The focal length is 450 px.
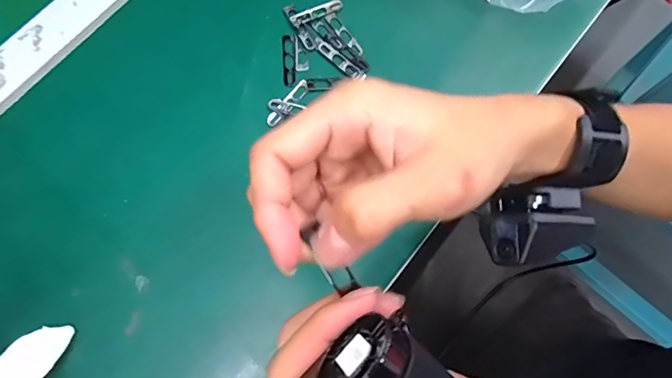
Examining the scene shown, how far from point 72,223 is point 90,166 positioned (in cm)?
4.3

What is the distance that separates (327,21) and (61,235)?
24.8 centimetres

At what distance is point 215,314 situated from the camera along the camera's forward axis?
289mm

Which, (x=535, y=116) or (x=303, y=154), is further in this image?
(x=535, y=116)

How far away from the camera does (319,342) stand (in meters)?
0.164

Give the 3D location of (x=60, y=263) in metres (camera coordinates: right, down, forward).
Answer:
(-0.184, 0.050, 0.292)

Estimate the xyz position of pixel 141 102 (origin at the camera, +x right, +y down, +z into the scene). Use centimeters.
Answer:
(-14.6, -6.5, 33.3)

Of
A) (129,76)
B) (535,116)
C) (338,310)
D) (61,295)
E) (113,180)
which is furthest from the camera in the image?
(129,76)

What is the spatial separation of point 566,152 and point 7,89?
1.255 feet

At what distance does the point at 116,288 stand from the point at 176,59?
17.9cm

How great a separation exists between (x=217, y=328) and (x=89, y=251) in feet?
0.333

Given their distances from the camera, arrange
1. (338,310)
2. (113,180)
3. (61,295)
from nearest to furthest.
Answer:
(338,310) < (61,295) < (113,180)

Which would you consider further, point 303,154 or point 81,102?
point 81,102

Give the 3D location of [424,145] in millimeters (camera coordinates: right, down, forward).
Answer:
(33, -16, 169)

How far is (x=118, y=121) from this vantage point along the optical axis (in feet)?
1.076

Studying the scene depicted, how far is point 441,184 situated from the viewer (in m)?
0.162

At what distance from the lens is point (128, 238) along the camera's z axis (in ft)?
0.979

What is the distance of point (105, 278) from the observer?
11.34 inches

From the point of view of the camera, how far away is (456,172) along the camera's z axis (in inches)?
6.52

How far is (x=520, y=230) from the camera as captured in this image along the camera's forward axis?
0.760 ft

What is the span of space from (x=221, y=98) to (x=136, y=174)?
82mm

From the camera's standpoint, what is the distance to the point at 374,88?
17.5 centimetres

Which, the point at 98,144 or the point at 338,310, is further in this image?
the point at 98,144
